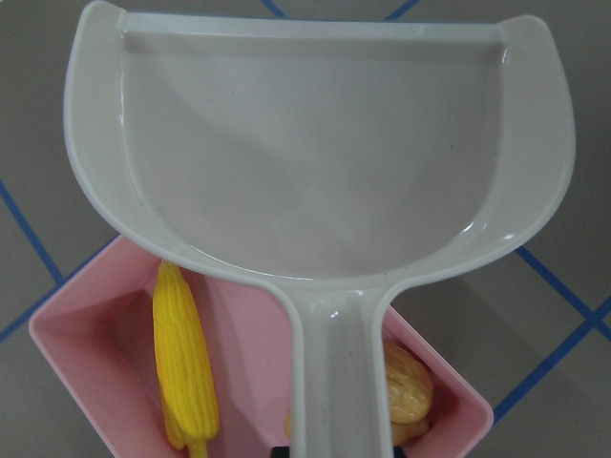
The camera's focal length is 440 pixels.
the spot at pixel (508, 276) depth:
45 centimeters
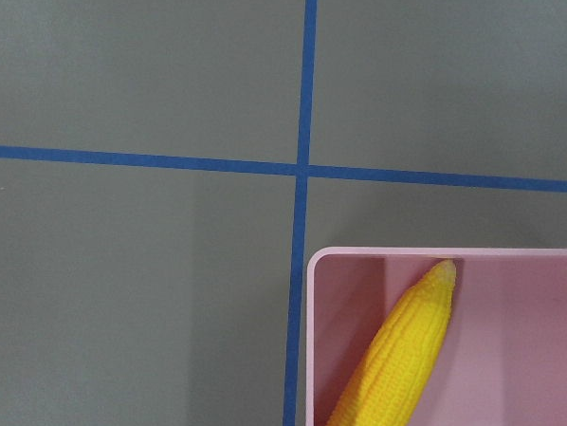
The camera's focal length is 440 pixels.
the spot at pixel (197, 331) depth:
36 centimeters
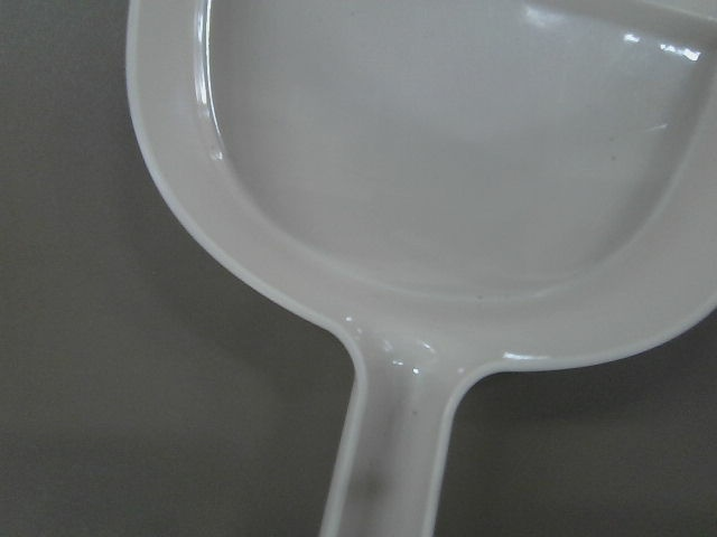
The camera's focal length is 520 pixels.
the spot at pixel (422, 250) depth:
22 centimeters
